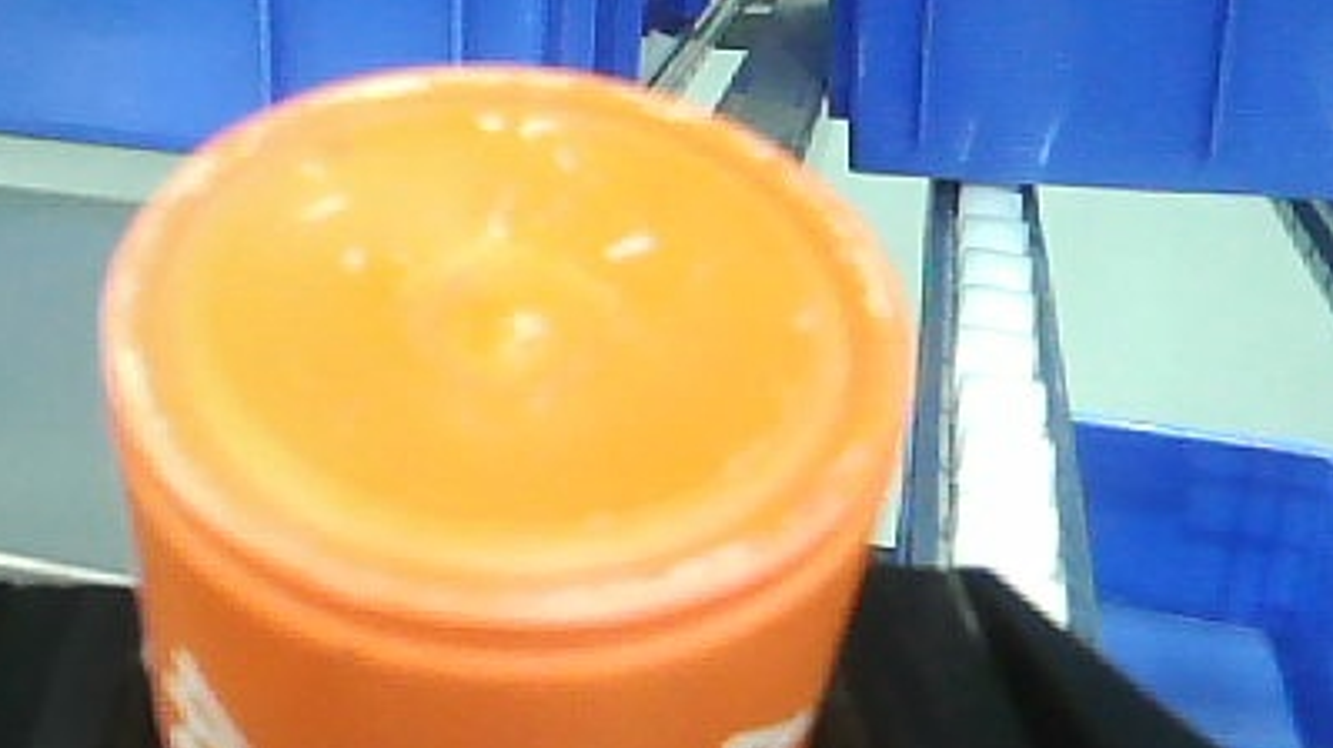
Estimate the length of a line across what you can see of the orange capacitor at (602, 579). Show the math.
True size ≈ 3.9 cm
Edges: (141, 579), (863, 579)
Apparent size = 863 − 141 = 722 px
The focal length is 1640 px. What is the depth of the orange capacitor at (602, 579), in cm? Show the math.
Depth = focal length × true size ÷ apparent size = 1640 × 3.9 ÷ 722 = 8.9 cm
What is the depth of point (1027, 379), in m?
0.48
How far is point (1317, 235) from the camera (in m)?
0.61
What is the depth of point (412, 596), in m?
0.08
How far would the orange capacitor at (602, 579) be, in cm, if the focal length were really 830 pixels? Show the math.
Depth = focal length × true size ÷ apparent size = 830 × 3.9 ÷ 722 = 4.5 cm
